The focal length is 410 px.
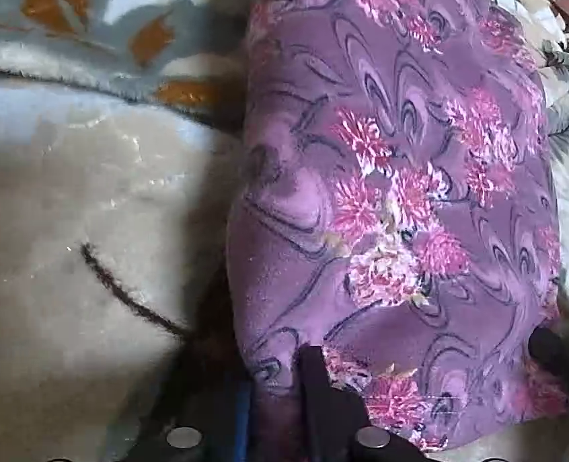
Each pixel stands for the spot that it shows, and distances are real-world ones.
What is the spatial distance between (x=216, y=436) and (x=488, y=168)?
16.7 cm

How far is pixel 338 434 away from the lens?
7.9 centimetres

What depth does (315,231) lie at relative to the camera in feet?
0.383

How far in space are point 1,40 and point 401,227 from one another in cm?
16.3

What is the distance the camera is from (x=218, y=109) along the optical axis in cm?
15.5

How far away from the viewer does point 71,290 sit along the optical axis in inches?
4.17

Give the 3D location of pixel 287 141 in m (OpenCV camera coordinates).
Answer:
(0.001, -0.026, 0.120)

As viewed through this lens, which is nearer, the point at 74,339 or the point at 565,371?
the point at 74,339

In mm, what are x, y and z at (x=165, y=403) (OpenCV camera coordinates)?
(-35, 50, 109)

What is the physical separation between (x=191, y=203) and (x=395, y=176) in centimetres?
7.0

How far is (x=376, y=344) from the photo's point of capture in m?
0.124

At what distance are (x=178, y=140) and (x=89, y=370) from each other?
82 mm

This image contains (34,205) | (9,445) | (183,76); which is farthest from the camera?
(183,76)

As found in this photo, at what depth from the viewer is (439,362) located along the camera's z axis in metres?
0.131

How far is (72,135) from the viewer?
119 mm

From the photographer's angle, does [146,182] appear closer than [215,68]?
Yes

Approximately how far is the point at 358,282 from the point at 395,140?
5.4 centimetres

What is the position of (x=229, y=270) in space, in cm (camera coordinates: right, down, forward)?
(-1.5, 1.1, 11.5)

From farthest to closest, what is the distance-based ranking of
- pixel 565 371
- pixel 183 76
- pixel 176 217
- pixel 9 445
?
1. pixel 565 371
2. pixel 183 76
3. pixel 176 217
4. pixel 9 445

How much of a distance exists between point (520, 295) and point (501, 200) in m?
0.046

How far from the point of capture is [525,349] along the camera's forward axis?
19.1 cm

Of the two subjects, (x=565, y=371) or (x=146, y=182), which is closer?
(x=146, y=182)

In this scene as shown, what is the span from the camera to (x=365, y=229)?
0.420 ft
